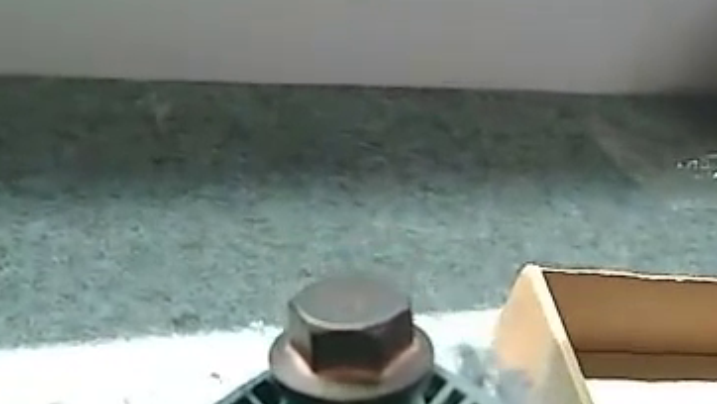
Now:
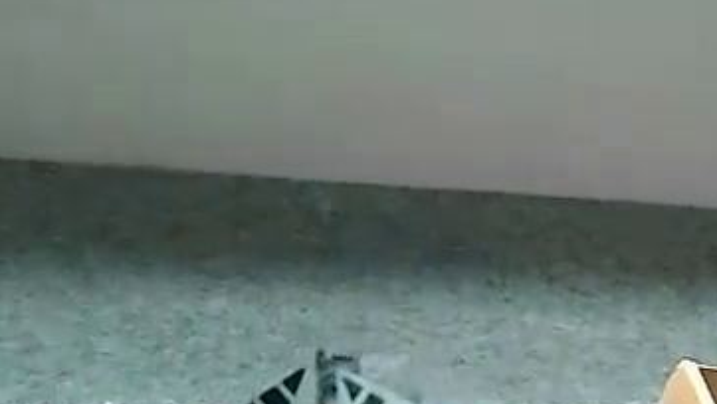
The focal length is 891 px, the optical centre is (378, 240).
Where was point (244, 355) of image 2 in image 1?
[68, 285]
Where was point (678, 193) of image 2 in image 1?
[535, 80]
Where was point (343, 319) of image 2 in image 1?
[181, 237]
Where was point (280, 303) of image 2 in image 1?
[110, 223]
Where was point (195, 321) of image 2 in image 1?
[10, 250]
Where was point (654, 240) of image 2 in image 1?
[510, 131]
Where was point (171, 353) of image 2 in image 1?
out of view
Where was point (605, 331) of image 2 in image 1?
[457, 231]
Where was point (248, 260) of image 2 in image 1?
[74, 176]
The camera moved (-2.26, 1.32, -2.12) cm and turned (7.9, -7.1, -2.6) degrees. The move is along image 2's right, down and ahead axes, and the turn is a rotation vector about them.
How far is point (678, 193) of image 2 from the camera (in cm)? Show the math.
Match in image 1: (535, 80)
Lens distortion: small
With the camera's turn undone = (535, 80) rotated by (-7.9, 7.1, 2.6) degrees = (653, 212)
Shift in x = 653 - 678 = -25 px
Pixels from centre = 653 - 378 = 275 px
Depth = (focal length * move right - pixels from centre * move ahead) / shift = (891 * (-2.26) - 275 * (-2.12)) / (-25) = (-2013.66 - (-583)) / (-25) = -1430.66 / (-25) = 57.2 cm
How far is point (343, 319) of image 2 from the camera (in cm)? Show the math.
Match in image 1: (181, 237)
Lens distortion: small
With the camera's turn undone = (181, 237) rotated by (-7.9, 7.1, 2.6) degrees = (291, 353)
Shift in x = 291 - 343 = -52 px
Pixels from centre = 291 - 378 = -87 px
Depth = (focal length * move right - pixels from centre * move ahead) / shift = (891 * (-2.26) - (-87) * (-2.12)) / (-52) = (-2013.66 - 184.44) / (-52) = -2198.1 / (-52) = 42.3 cm
